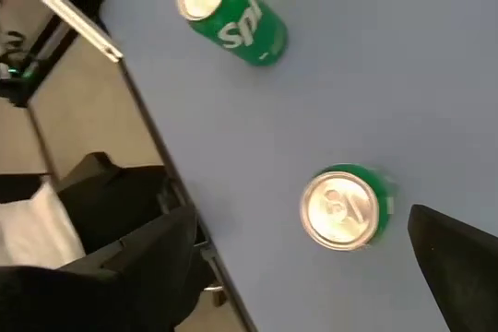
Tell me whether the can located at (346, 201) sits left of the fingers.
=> nope
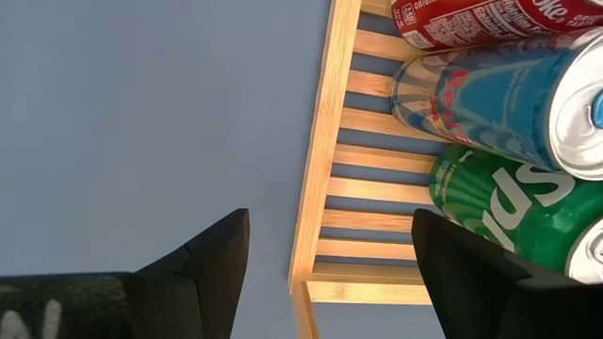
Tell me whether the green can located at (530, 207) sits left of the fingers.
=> nope
